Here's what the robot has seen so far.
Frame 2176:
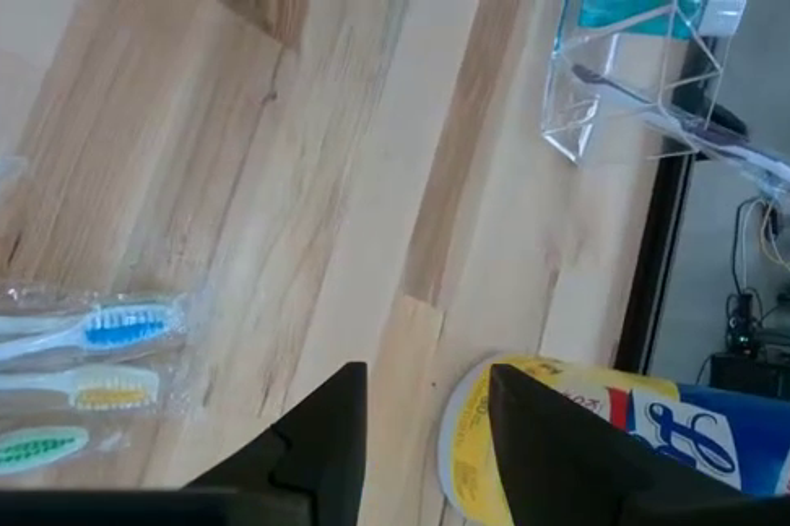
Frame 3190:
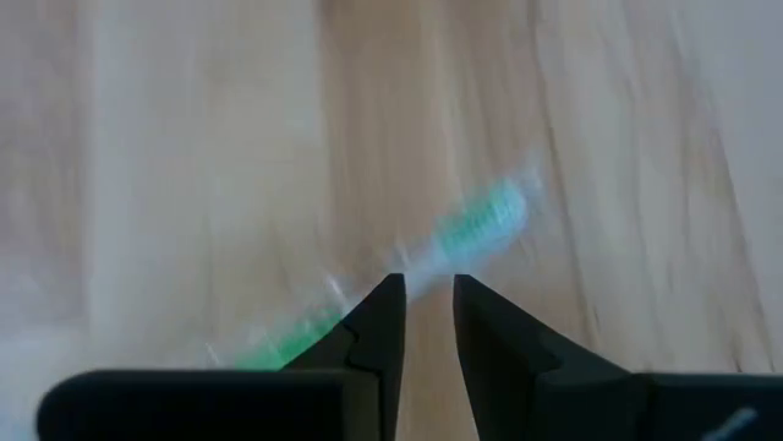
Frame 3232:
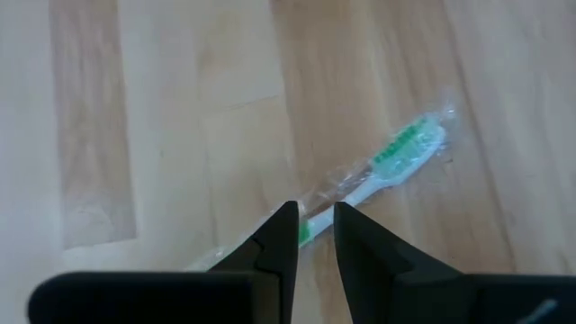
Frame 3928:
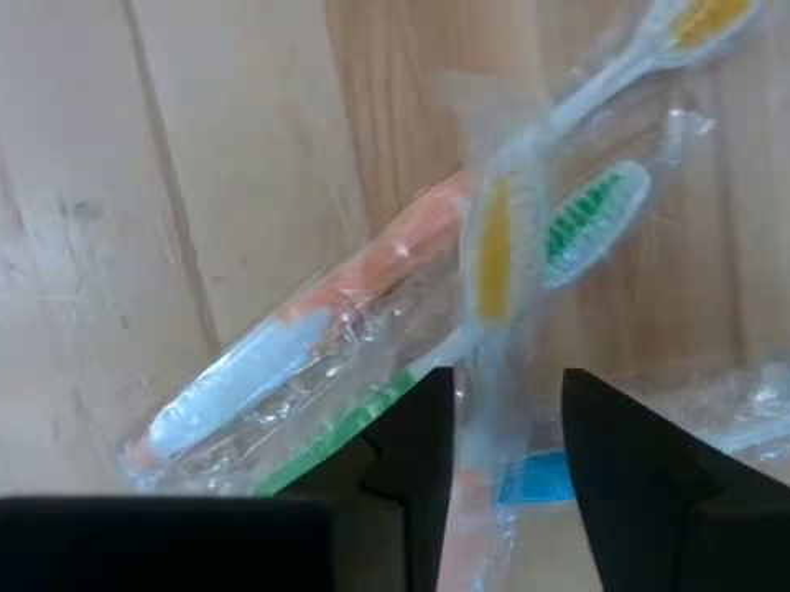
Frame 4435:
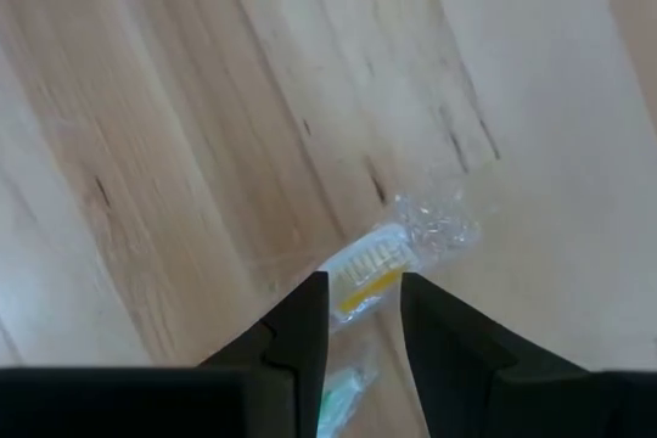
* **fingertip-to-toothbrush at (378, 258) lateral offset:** Right by 0.5 centimeters
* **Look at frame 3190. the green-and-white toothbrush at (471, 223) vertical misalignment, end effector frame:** Up by 0.9 centimeters
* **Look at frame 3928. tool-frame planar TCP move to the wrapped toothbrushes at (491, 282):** Left by 0.3 centimeters and up by 1.8 centimeters
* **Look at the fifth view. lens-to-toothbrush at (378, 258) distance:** 12.3 centimeters
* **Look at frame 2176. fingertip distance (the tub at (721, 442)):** 15.5 centimeters
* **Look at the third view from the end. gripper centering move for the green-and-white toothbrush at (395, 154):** Right by 3.3 centimeters and up by 1.7 centimeters
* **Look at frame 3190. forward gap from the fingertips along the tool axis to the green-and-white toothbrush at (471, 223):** 2.8 centimeters
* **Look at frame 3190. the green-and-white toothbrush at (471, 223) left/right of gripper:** Right
